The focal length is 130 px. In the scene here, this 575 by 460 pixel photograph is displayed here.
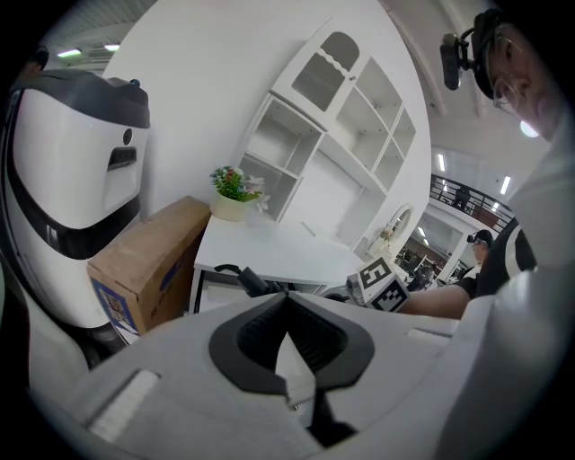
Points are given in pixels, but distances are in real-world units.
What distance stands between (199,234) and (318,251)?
0.565m

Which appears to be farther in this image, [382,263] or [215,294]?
[215,294]

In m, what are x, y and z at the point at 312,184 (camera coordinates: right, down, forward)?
(0.165, -0.305, 0.913)

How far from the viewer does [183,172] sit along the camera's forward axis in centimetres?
59.6

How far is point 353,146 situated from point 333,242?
731mm

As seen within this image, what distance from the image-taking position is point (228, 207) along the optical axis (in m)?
0.445

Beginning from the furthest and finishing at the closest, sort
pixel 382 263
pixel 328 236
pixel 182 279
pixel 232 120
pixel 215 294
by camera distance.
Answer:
pixel 328 236, pixel 232 120, pixel 182 279, pixel 215 294, pixel 382 263

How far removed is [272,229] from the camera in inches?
23.94

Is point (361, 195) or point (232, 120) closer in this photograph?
point (232, 120)

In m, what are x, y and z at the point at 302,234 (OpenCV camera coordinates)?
(0.079, 0.038, 0.766)

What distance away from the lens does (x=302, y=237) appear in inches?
28.42

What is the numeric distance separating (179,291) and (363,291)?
68.2cm

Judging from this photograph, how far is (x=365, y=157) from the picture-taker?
78.3 centimetres

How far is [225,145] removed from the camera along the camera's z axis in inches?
24.18

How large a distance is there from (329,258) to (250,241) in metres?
0.410

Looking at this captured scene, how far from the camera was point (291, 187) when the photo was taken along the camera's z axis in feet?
2.084

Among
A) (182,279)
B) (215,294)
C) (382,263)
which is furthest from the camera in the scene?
(182,279)

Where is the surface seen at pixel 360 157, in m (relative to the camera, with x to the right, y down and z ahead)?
(0.501, -0.491, 0.814)

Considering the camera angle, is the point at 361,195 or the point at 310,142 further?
the point at 361,195

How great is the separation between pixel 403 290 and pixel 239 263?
0.337m

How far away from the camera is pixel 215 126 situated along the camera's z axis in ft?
1.809

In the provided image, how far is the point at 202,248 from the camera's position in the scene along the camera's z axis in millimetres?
286

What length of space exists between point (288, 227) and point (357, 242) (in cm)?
63.0
